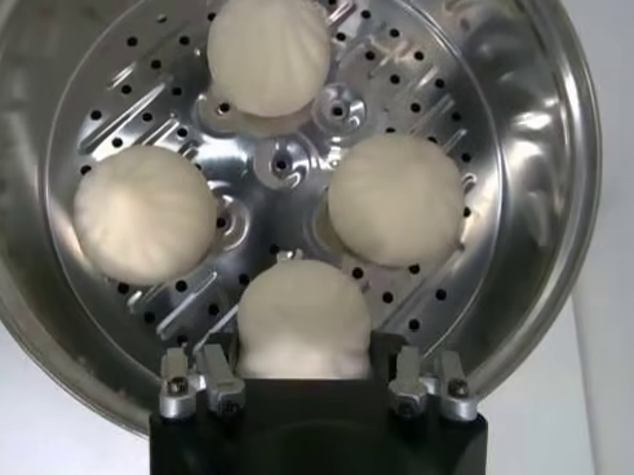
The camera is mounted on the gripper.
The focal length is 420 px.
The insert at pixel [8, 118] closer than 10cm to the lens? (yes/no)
no
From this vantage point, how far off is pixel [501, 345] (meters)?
around 0.210m
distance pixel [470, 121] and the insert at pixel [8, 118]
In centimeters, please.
around 26.8cm
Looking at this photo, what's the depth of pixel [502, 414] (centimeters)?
around 40.1cm
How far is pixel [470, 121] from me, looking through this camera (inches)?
around 11.0in
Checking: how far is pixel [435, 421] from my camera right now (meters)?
around 0.151m
